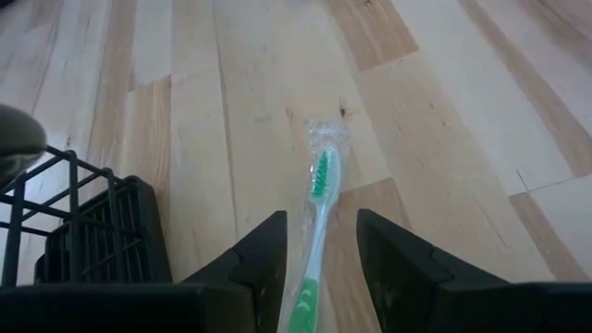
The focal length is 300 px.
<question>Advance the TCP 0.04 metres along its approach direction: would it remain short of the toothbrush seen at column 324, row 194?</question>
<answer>no</answer>
